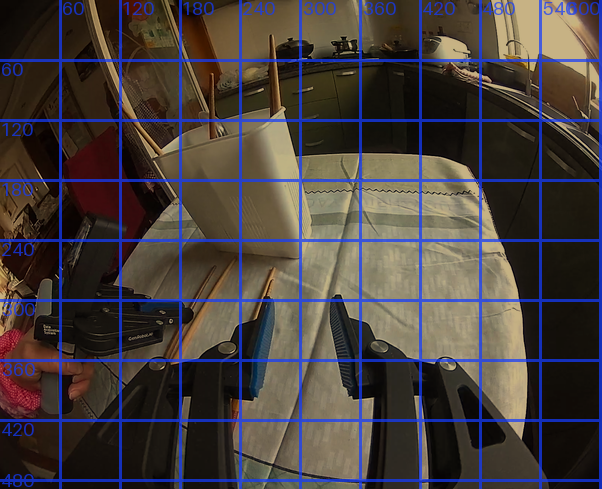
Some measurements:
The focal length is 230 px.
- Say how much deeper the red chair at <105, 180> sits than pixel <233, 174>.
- approximately 584 millimetres
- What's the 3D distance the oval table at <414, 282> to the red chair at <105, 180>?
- approximately 1215 millimetres
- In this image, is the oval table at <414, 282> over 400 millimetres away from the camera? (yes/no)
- no
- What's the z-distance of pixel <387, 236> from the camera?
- approximately 256 millimetres
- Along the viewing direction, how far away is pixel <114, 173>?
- approximately 838 millimetres
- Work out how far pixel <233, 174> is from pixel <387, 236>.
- approximately 181 millimetres
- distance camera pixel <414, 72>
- approximately 853 millimetres
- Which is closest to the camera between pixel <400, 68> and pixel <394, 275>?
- pixel <394, 275>
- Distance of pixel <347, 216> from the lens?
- approximately 293 millimetres
